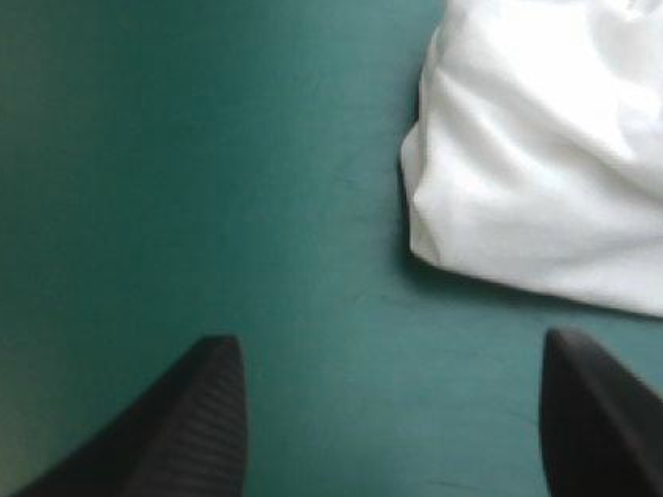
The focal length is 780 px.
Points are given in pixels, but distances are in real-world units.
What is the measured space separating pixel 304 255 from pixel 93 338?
6.9cm

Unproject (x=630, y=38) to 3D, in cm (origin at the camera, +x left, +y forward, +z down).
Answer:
(-9.6, 24.1, -6.8)

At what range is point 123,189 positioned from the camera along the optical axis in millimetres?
265

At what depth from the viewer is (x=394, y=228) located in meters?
0.266

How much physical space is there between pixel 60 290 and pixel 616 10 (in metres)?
0.198

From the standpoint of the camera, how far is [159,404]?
0.318 ft

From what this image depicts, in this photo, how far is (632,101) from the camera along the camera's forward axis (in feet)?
0.780

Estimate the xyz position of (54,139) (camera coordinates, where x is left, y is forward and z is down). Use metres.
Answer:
(0.093, 0.269, -0.037)

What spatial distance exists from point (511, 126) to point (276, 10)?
109mm

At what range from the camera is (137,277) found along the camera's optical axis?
0.840 feet

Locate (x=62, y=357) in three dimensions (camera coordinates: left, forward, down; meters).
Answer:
(0.081, 0.248, 0.033)

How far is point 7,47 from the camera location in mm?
279

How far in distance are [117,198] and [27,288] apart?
0.038m

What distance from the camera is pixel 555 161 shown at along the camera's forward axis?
23.7 cm

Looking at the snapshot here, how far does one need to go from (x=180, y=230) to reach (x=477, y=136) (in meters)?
0.102

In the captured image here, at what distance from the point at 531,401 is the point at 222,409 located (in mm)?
166

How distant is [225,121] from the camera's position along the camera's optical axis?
0.276m

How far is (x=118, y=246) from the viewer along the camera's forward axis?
10.18 inches
